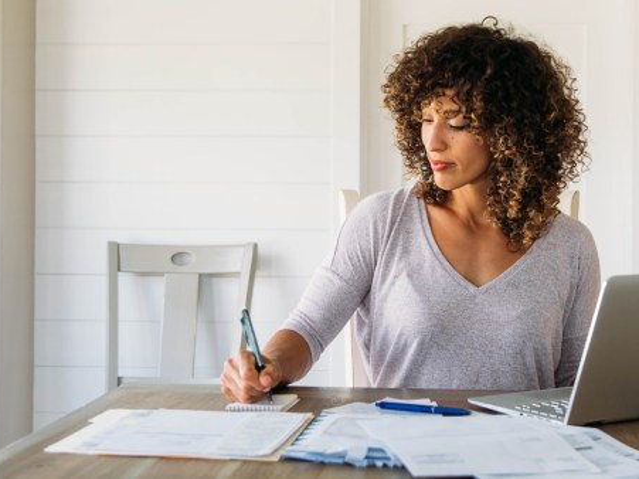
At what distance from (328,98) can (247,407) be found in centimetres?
154

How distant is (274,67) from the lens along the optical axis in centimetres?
270

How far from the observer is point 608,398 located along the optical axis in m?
1.16

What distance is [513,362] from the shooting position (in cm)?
161

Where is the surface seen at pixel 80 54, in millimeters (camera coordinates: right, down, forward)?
(-668, -516, 2750)

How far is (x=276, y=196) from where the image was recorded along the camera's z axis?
2.71 m

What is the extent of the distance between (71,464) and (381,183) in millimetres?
1884

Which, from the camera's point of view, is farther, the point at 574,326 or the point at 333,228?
the point at 333,228

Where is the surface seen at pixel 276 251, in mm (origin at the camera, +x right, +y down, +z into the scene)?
(-117, 33, 2706)

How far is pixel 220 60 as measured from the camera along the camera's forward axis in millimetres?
2719

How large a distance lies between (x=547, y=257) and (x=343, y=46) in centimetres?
118

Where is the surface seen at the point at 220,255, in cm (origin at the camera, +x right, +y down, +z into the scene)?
(-27, 4, 267)

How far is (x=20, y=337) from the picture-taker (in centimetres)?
276

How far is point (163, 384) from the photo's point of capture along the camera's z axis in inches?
57.4

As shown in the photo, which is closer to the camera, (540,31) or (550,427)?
(550,427)

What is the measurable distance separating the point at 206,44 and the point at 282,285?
70 cm

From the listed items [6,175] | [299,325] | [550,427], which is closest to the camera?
[550,427]

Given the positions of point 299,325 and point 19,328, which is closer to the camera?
point 299,325

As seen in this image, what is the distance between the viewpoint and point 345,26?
2.67 m

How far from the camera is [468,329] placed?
5.28 ft

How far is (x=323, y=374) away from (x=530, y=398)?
1462 mm

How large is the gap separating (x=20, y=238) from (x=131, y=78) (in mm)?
542

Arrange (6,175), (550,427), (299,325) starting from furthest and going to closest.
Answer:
(6,175), (299,325), (550,427)
